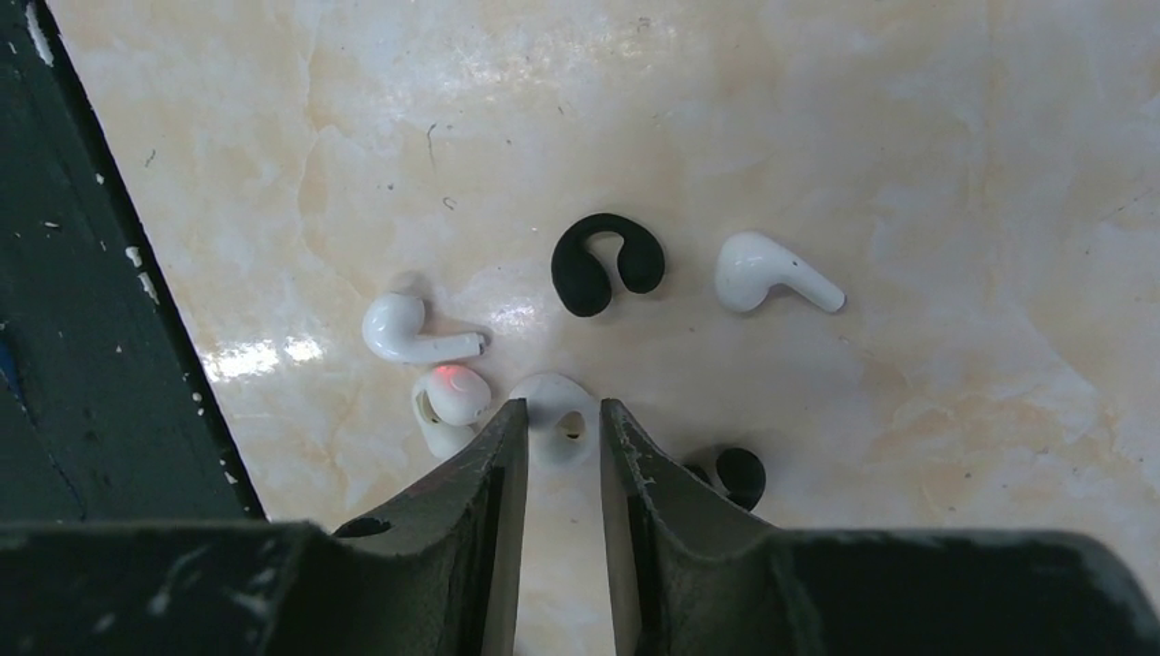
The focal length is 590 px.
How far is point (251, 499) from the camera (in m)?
0.198
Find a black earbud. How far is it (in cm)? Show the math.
Position in the image: (582, 283)
Edges: (552, 282), (655, 238)
Apparent size = √((655 - 552)² + (282 - 238)²) = 112 px
Physical size ≈ 2.7 cm
Distance from the camera = focal length · physical size / apparent size = 590 · 2.7 / 112 = 14.2 cm
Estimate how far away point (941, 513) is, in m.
0.158
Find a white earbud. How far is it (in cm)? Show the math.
Position in the image: (393, 321)
Edges: (364, 319), (481, 348)
Apparent size = √((481 - 364)² + (348 - 319)²) = 121 px
Physical size ≈ 3.1 cm
Distance from the camera = focal length · physical size / apparent size = 590 · 3.1 / 121 = 15.1 cm
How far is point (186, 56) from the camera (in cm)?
14.9
